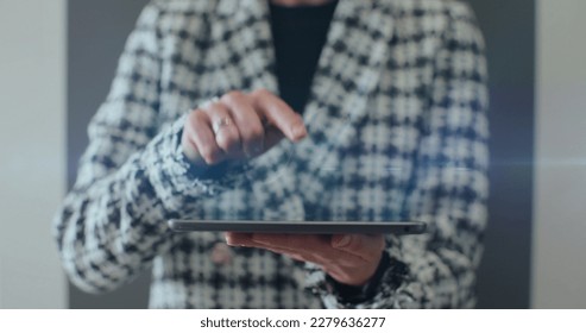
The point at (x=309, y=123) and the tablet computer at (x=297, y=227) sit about 10cm from each other.
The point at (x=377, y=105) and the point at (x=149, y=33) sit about 24cm from each other.
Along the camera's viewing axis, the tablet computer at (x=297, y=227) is 95cm out.
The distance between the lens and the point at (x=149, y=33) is 98cm.
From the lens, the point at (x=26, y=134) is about 99cm away.
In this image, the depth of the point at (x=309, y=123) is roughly 96cm.
